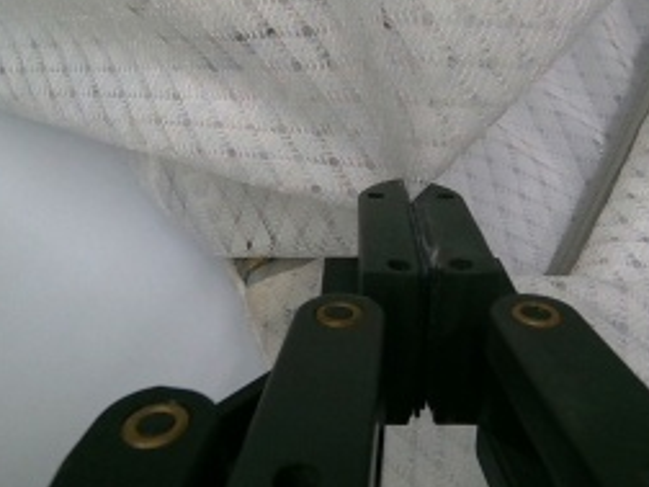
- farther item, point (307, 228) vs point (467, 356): Point (307, 228).
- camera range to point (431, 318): 83 mm.
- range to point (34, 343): 155 mm.
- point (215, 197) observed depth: 146 mm.
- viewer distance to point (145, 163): 159 mm.
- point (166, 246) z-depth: 159 mm.
